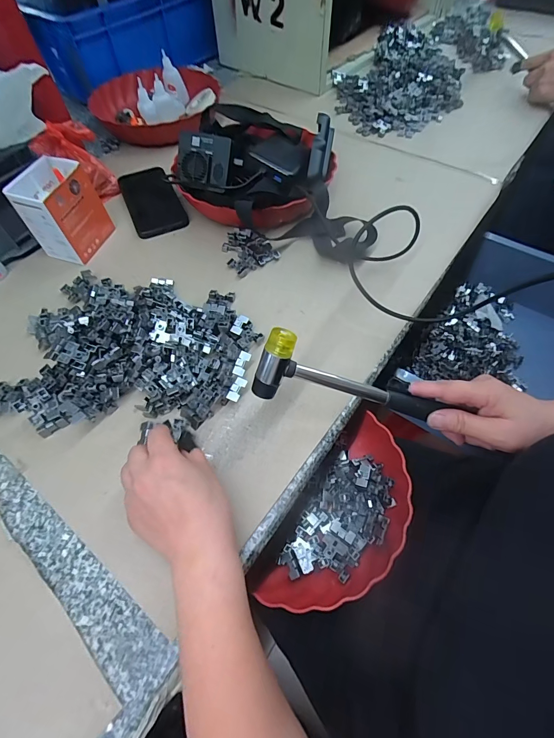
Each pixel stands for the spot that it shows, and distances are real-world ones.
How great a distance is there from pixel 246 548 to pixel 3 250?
51.8cm

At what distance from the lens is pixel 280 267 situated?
1.587 ft

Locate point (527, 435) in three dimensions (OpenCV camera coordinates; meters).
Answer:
(0.204, 0.054, 0.285)

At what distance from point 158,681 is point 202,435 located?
0.191m

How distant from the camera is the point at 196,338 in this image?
1.322ft

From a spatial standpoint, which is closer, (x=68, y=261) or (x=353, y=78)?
(x=68, y=261)

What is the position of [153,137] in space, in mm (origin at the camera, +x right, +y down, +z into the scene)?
(-228, -427, 649)

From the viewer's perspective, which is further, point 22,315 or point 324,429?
point 22,315

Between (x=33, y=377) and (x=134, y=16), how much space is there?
2.703 ft

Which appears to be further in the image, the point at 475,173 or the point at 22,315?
the point at 475,173

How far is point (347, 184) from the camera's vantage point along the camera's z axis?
610 mm

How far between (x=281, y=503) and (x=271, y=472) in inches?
1.13

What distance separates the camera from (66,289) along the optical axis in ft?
1.542

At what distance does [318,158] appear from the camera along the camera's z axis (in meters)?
0.521

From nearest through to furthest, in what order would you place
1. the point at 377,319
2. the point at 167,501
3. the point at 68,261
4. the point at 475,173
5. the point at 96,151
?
the point at 167,501, the point at 377,319, the point at 68,261, the point at 475,173, the point at 96,151

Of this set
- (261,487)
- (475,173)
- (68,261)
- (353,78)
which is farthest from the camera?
(353,78)

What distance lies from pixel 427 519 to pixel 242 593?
0.714 ft

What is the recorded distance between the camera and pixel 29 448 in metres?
0.357

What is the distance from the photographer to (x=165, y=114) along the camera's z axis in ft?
2.258

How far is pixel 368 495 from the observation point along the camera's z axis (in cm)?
41.3

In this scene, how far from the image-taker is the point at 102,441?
35.4 centimetres

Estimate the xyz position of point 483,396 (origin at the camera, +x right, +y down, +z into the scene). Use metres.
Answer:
(0.176, 0.023, 0.300)

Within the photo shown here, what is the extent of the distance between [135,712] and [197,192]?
55.2 centimetres
